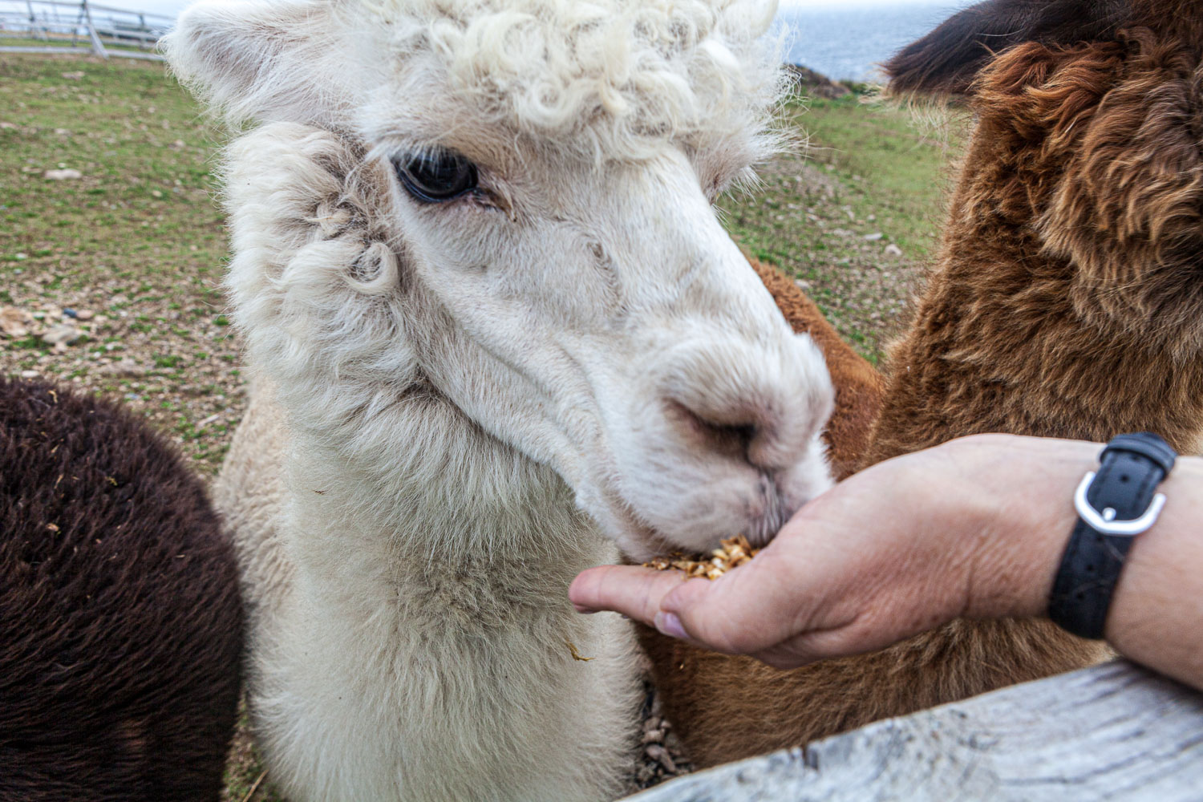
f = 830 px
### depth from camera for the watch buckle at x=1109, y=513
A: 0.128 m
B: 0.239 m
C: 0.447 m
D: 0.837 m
B

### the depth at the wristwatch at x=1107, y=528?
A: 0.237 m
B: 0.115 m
A

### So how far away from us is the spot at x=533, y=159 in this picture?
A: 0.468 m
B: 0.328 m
B

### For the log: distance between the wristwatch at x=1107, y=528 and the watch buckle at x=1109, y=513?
0.005 m

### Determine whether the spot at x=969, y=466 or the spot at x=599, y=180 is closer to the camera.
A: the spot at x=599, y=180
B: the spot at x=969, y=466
B

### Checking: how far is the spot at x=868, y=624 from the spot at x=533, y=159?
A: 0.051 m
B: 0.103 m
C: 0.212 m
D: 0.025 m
C

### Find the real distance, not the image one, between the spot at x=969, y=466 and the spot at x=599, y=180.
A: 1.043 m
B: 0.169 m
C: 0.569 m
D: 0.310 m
B

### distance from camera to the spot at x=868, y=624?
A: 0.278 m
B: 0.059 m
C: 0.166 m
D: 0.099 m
A

